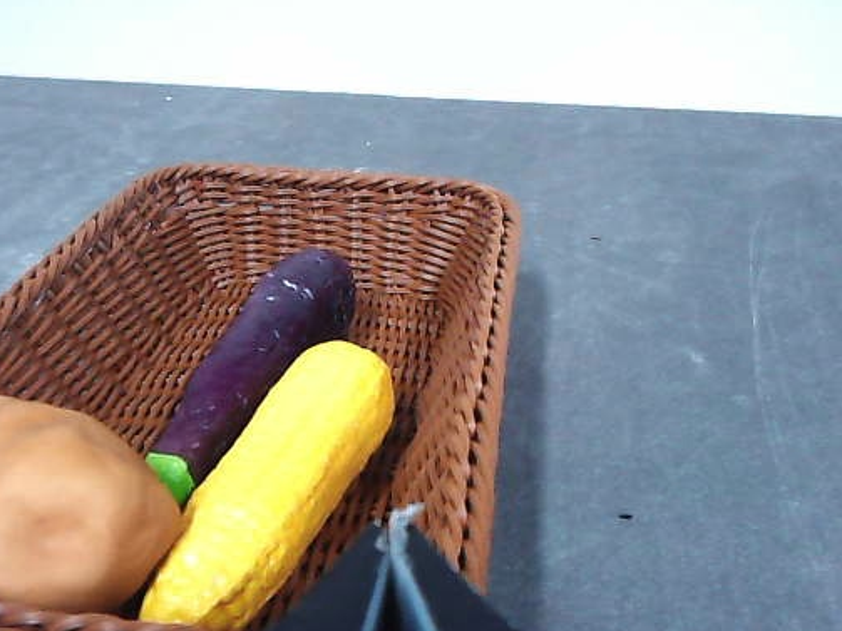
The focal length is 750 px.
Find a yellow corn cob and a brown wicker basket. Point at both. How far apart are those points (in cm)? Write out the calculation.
Yellow corn cob: pixel (258, 511), depth ≈ 21.9 cm
Brown wicker basket: pixel (102, 332), depth ≈ 32.5 cm
Offset across the image ≈ 10.6 cm
Depth offset = 32.5 − 21.9 = 10.6 cm
Distance = √(offset across the image² + depth offset²) = √(10.6² + 10.6²) = 15.0 cm
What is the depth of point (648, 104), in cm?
68.4
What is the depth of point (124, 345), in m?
0.34
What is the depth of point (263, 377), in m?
0.28
